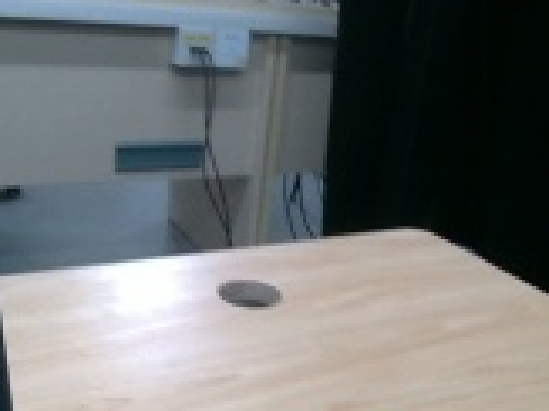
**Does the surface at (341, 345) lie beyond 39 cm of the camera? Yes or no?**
Yes

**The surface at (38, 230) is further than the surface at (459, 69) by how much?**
53.6 cm

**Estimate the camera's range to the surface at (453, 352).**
51.0 cm

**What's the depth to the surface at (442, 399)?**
44.9 cm

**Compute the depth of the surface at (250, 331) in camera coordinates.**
50.7 cm

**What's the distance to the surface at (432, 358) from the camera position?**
49.7 cm

